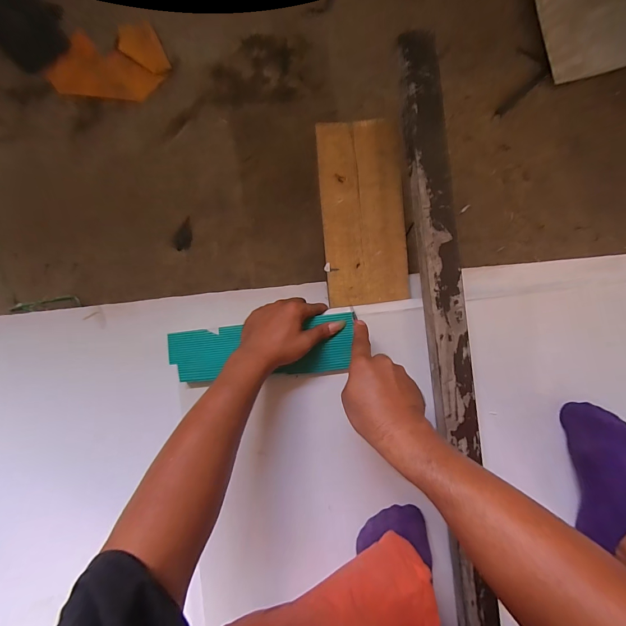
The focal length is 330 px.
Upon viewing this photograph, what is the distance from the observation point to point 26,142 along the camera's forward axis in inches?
23.08

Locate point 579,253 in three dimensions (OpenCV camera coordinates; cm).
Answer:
(47.0, -10.4, 57.6)

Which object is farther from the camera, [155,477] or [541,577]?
[155,477]

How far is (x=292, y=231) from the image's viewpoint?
1.962 ft

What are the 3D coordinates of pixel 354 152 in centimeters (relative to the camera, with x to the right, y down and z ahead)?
(6.4, -24.6, 50.1)

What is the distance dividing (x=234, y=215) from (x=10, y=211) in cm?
40.1

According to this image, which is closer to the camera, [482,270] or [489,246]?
[482,270]

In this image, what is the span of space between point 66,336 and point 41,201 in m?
0.25

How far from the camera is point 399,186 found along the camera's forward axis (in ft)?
1.64

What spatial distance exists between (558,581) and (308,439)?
330 mm

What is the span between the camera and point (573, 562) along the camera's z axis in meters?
0.24

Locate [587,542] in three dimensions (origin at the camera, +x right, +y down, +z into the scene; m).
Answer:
(0.216, 0.181, 0.257)

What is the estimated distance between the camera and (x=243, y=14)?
59.8 centimetres

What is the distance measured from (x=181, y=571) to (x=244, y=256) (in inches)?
17.70

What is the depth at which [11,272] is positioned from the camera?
23.84 inches

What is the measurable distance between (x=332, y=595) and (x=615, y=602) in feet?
0.67

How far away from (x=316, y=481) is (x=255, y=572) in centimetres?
17.5

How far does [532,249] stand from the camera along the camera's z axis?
585 mm

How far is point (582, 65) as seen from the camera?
0.56 meters

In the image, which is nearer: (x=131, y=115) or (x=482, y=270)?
(x=482, y=270)

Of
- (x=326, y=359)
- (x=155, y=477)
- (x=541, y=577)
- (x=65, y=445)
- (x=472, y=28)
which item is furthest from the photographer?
(x=65, y=445)

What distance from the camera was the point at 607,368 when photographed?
529 mm

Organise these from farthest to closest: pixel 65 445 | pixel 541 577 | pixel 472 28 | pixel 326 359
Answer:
pixel 65 445
pixel 472 28
pixel 326 359
pixel 541 577
